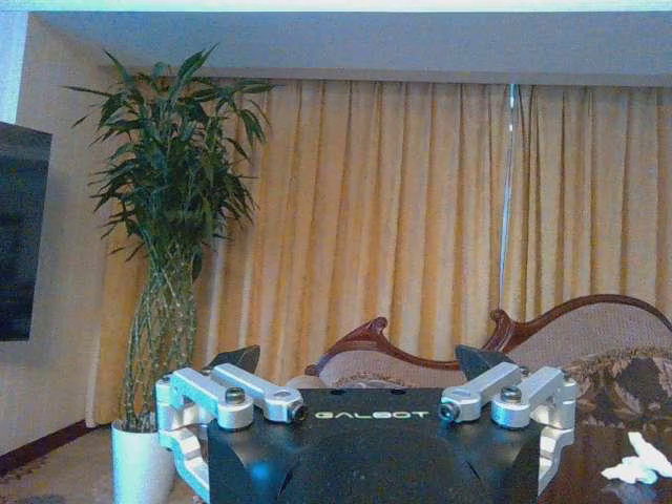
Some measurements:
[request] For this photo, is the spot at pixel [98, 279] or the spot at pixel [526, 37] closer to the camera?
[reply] the spot at pixel [526, 37]
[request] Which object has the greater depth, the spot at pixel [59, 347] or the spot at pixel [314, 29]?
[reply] It's the spot at pixel [59, 347].
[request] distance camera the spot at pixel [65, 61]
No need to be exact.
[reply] It's 7 feet away.
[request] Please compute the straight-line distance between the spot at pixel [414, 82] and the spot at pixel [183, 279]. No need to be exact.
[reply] It's about 6 feet.
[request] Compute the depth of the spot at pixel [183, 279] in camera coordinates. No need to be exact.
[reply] 6 feet.
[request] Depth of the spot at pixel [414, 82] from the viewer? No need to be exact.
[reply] Depth: 8 feet.
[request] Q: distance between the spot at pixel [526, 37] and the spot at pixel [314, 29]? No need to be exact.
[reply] 3 feet or so.
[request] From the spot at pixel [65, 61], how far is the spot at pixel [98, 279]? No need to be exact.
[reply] Roughly 4 feet in a straight line.
